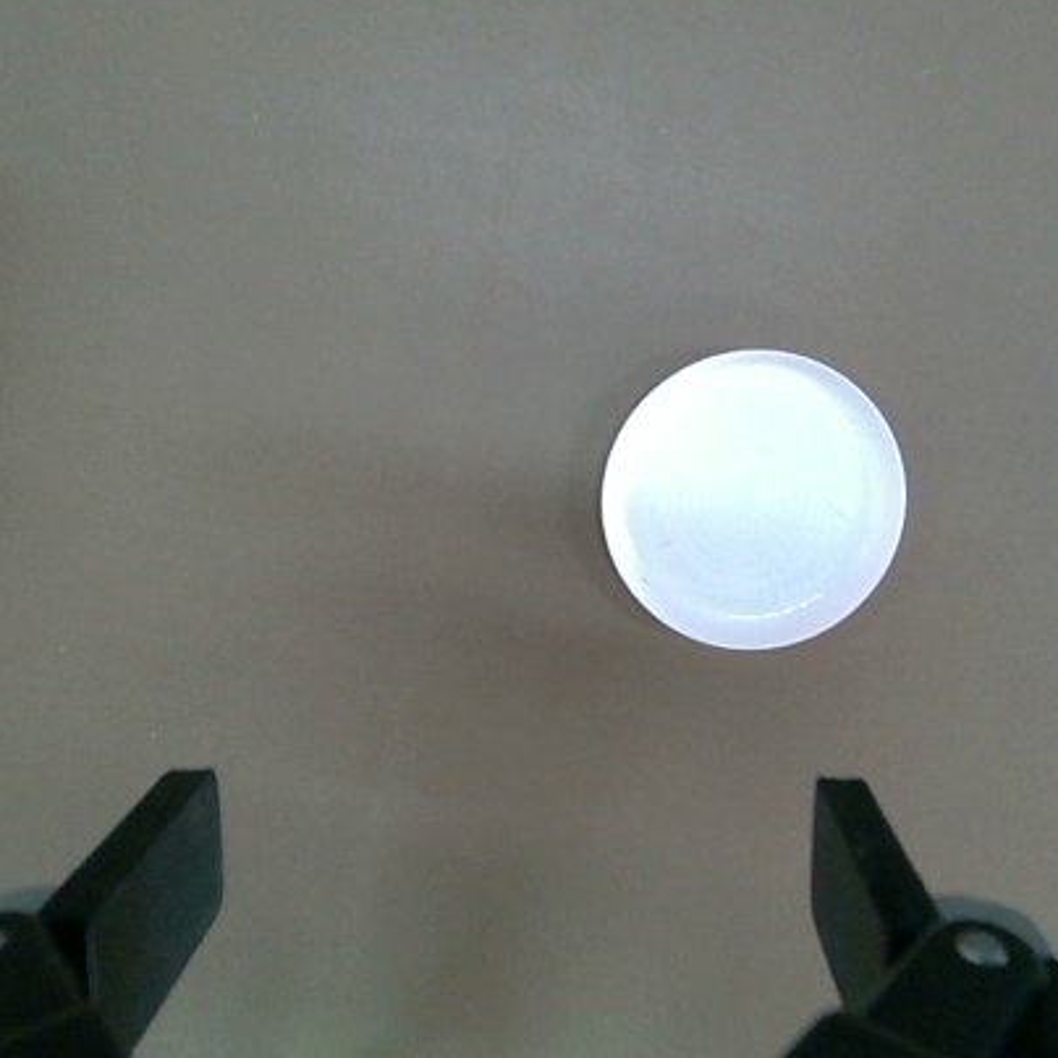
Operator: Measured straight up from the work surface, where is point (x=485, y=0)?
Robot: Its height is 0.0 inches.
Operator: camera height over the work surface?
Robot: The camera is at 24.3 inches.
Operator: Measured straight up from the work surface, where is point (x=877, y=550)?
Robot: It's 0.7 inches up.
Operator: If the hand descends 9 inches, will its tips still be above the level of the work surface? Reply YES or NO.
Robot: YES
